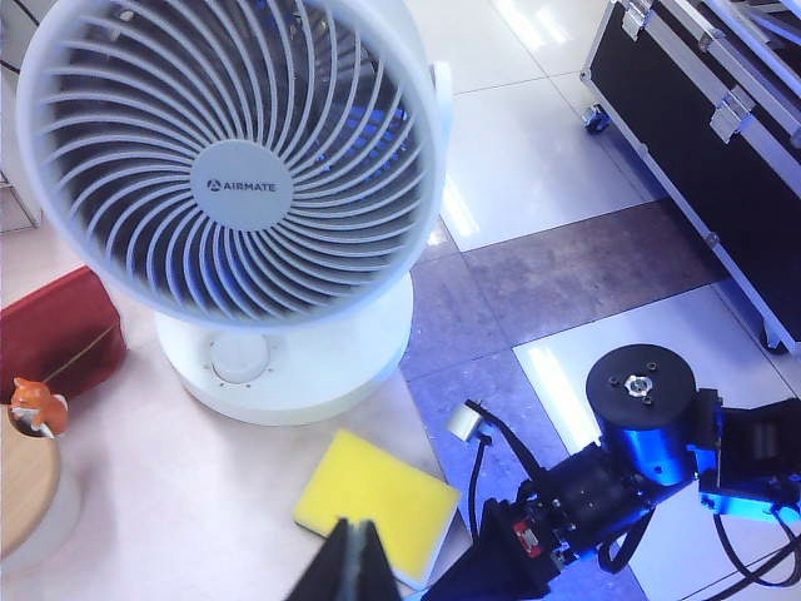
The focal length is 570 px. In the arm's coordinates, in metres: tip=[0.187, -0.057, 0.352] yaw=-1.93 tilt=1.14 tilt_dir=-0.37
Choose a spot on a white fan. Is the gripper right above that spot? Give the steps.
White fan: at (238, 188)
Where the gripper would land: below the image
Error right in the image ≈ -0.070 m
Error up in the image ≈ 0.171 m
Image right, in the arm's axes = (cos(yaw), sin(yaw)) = (cos(-1.93), sin(-1.93)) = (-0.352, -0.936)
Image up, in the arm's axes = (-sin(yaw), cos(yaw)) = (0.936, -0.352)
Move = error right × image right + error up × image up = -0.070 × (-0.352, -0.936) + 0.171 × (0.936, -0.352) = (0.185, 0.005) m
New position = tip + move = (0.187, -0.057) + (0.185, 0.005) = (0.372, -0.052) m
Distance to move = √(0.185² + 0.005²) = 0.185 m
Lined up (within 0.02 m)? 0.185 ≥ 0.02, so no
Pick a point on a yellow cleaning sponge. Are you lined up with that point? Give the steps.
Yellow cleaning sponge: at (377, 506)
Where the gripper would land: below the image
Error right in the image ≈ 0.000 m
Error up in the image ≈ 0.092 m
Image right, in the arm's axes = (cos(yaw), sin(yaw)) = (cos(-1.93), sin(-1.93)) = (-0.352, -0.936)
Image up, in the arm's axes = (-sin(yaw), cos(yaw)) = (0.936, -0.352)
Move = error right × image right + error up × image up = 0.000 × (-0.352, -0.936) + 0.092 × (0.936, -0.352) = (0.086, -0.032) m
New position = tip + move = (0.187, -0.057) + (0.086, -0.032) = (0.273, -0.089) m
Distance to move = √(0.086² + (-0.032)²) = 0.092 m
Lined up (within 0.02 m)? 0.092 ≥ 0.02, so no
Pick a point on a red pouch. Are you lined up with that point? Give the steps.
Red pouch: at (55, 333)
Where the gripper would land: below the image
Error right in the image ≈ -0.237 m
Error up in the image ≈ 0.192 m
Image right, in the arm's axes = (cos(yaw), sin(yaw)) = (cos(-1.93), sin(-1.93)) = (-0.352, -0.936)
Image up, in the arm's axes = (-sin(yaw), cos(yaw)) = (0.936, -0.352)
Move = error right × image right + error up × image up = -0.237 × (-0.352, -0.936) + 0.192 × (0.936, -0.352) = (0.263, 0.154) m
New position = tip + move = (0.187, -0.057) + (0.263, 0.154) = (0.450, 0.097) m
Distance to move = √(0.263² + 0.154²) = 0.305 m
Lined up (within 0.02 m)? 0.305 ≥ 0.02, so no
